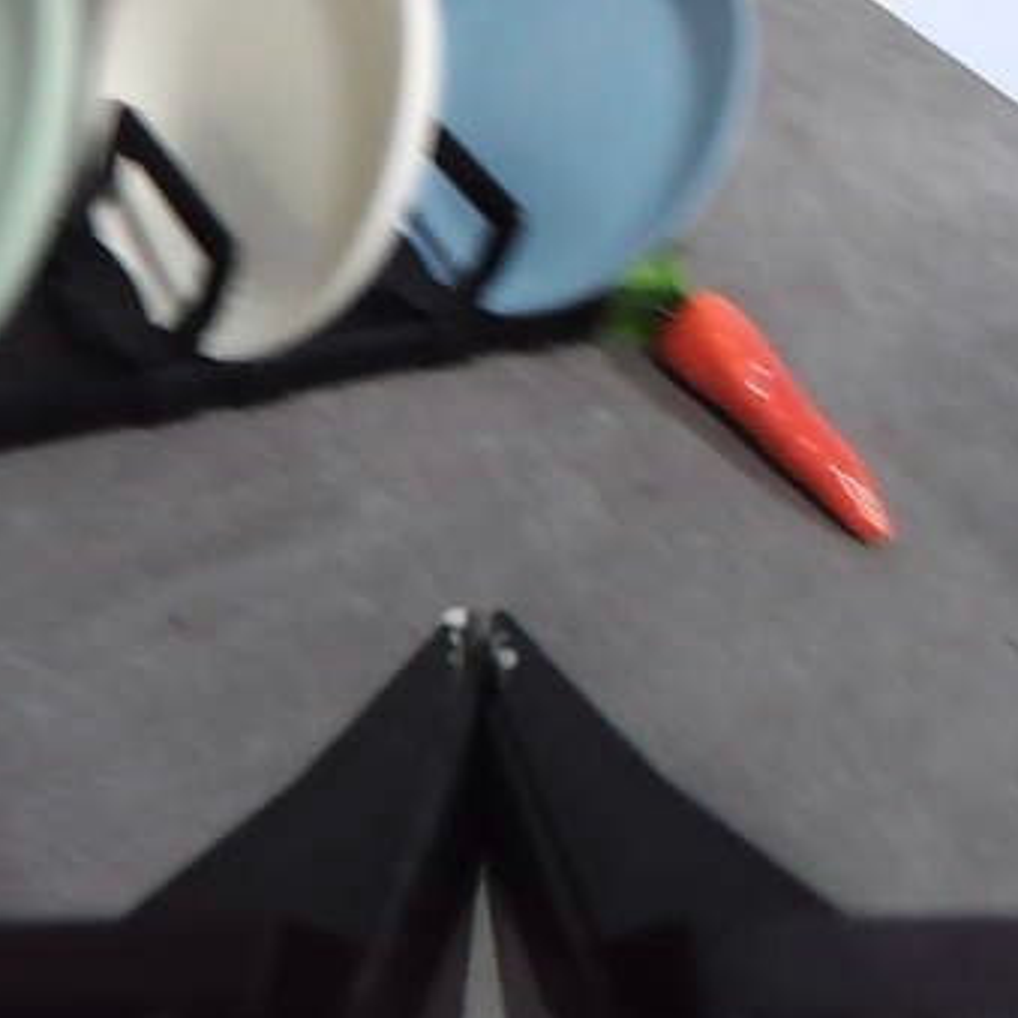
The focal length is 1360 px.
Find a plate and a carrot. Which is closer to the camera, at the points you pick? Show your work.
Plate: pixel (271, 37), depth ≈ 52.9 cm
Carrot: pixel (713, 349), depth ≈ 62.6 cm
Comparison: 52.9 < 62.6
Answer: plate
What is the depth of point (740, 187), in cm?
82.8
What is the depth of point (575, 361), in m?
0.63
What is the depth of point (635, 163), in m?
0.59
